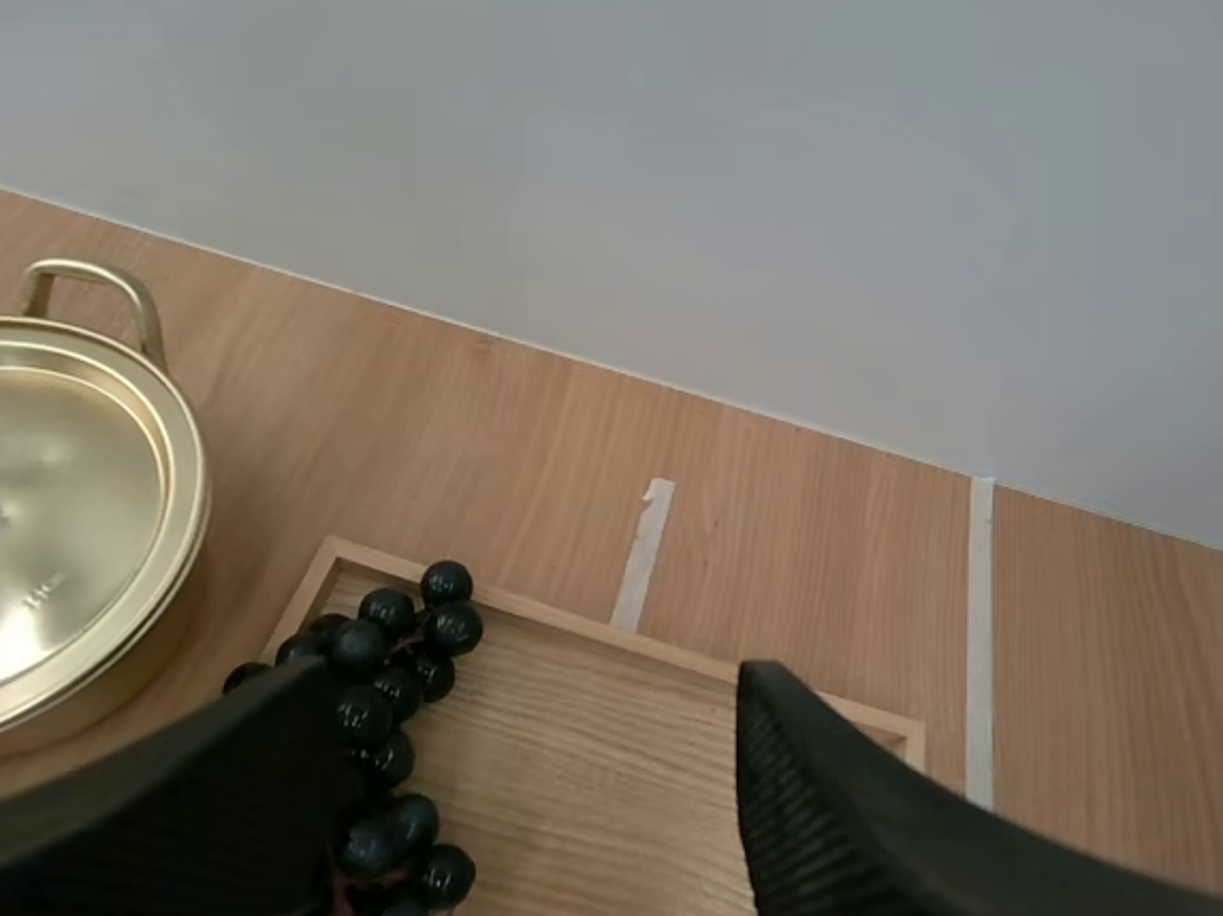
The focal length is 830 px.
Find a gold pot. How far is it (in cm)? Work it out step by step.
Pixel: (73, 436)
Endpoints: (75, 261), (75, 729)
Size in pixels = 729 - 261 = 468 px
Actual size ≈ 17.6 cm
Depth = focal length × actual size / size in pixels = 830 × 17.6 / 468 = 31.2 cm
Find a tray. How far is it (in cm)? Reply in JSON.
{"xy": [575, 756], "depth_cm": 32.4}
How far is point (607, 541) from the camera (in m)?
0.388
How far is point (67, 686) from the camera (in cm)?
25.2
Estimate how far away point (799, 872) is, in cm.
8.7
